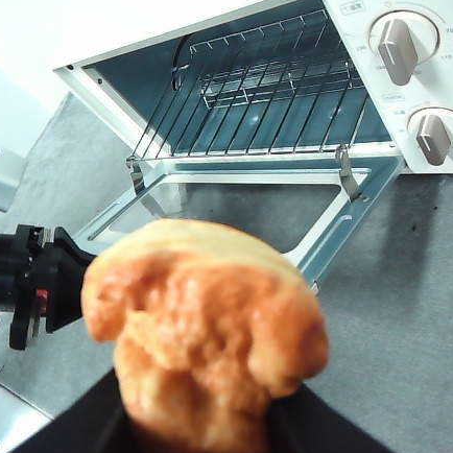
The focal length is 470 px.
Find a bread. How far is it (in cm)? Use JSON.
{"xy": [204, 335], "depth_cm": 7.8}
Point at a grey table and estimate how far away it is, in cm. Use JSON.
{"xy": [438, 335], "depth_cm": 31.5}
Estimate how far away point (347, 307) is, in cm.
36.5
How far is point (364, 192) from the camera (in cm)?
36.6
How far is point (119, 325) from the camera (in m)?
0.09
